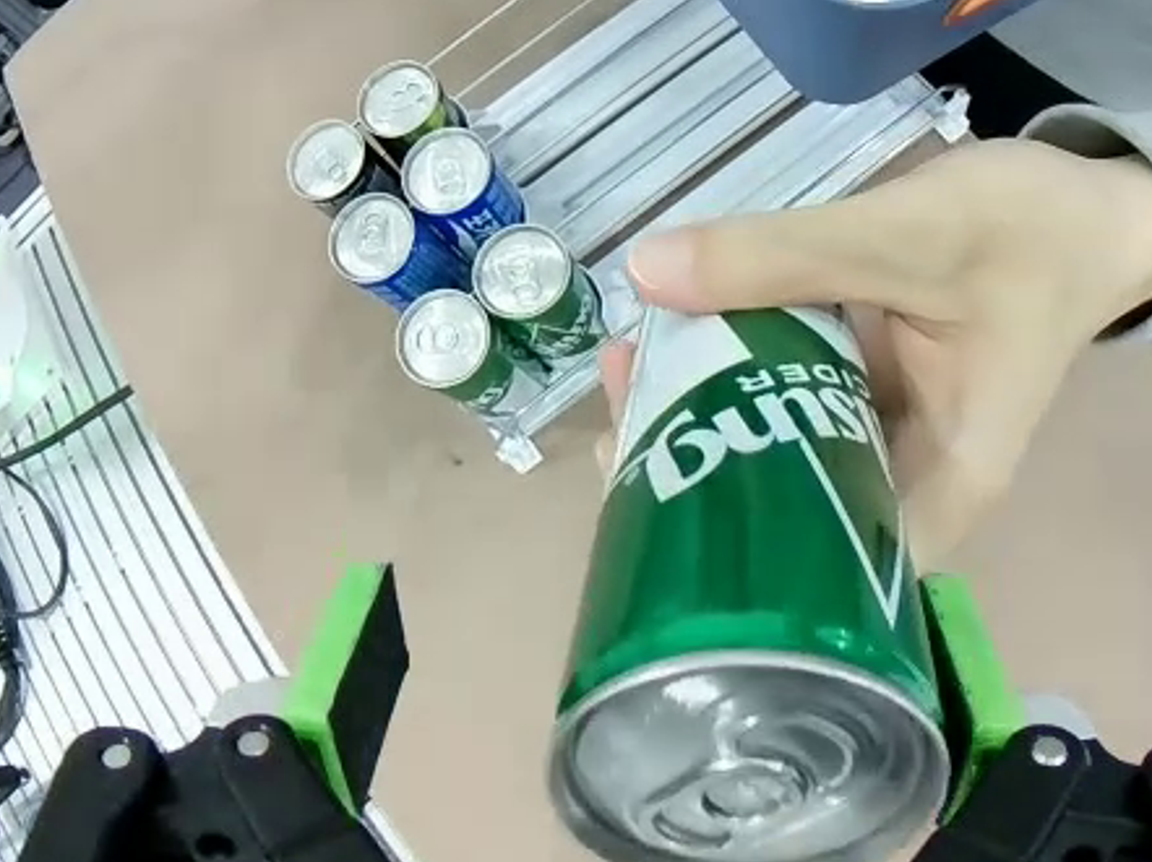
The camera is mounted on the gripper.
Not the length, the width: how wide is the green can at column 449, row 347? In cm, please. No need to be exact.
=> 4
Measure the straight-line distance from the green can at column 449, row 347 to the blue-and-white can at column 457, row 183. In cm, please. No need to be exact.
=> 9
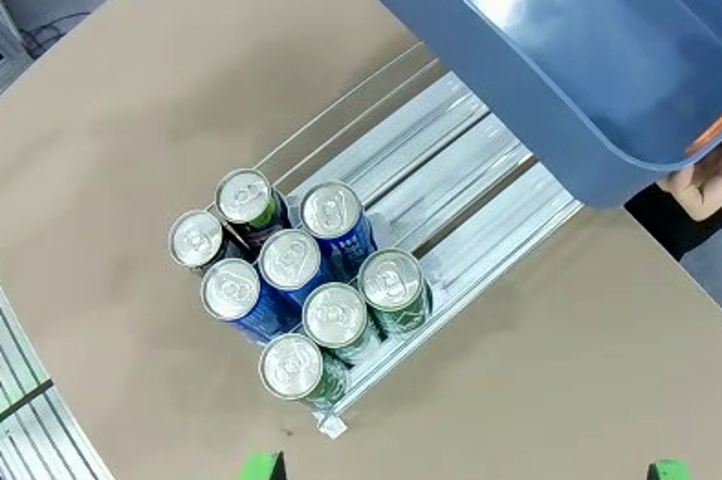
Measure the straight-line distance from the blue-and-white can at column 233, row 292 to the blue bin at column 592, row 2. In cm, please. No need to be exact.
=> 36
